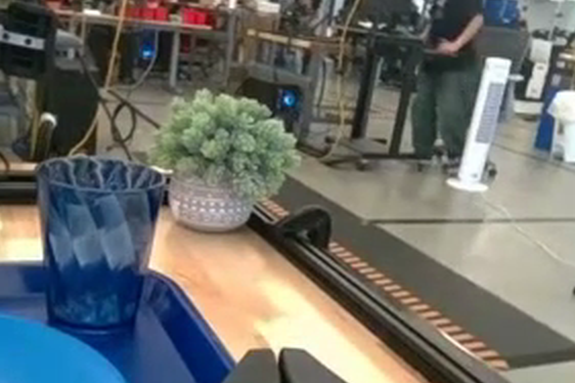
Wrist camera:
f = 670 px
Question: What depth would a depth sensor at the camera report for the dark-blue cup, in m? Leave out the unit.
Answer: 0.417

Question: How wide is the dark-blue cup where the fingers would close on it, in m? Leave out the unit.
Answer: 0.071

Question: How long would the dark-blue cup be if I held it up to a ruler, in m? Leave out the unit.
Answer: 0.121

